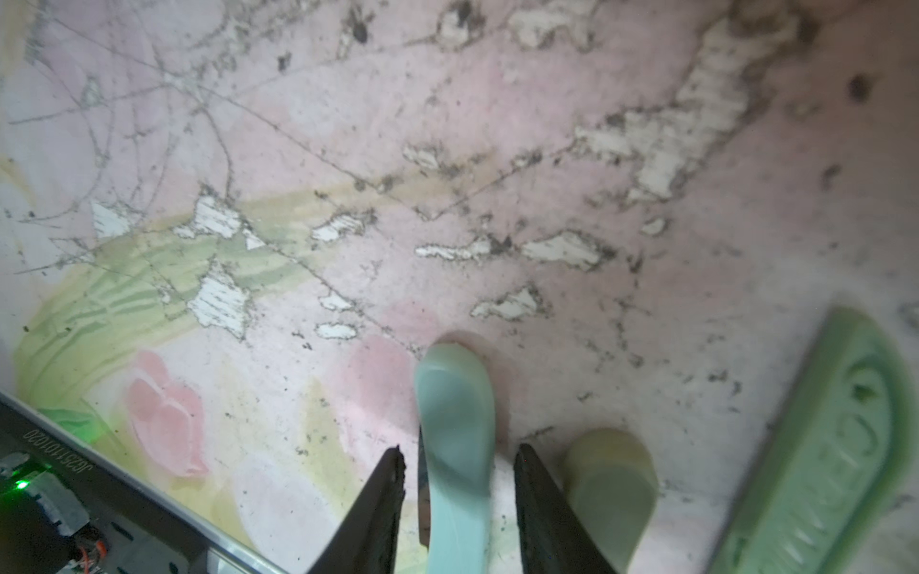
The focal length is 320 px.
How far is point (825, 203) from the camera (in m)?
0.06
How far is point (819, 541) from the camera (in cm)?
7.5
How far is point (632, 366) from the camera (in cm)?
8.1
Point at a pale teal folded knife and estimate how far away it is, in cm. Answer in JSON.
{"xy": [455, 398], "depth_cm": 8.7}
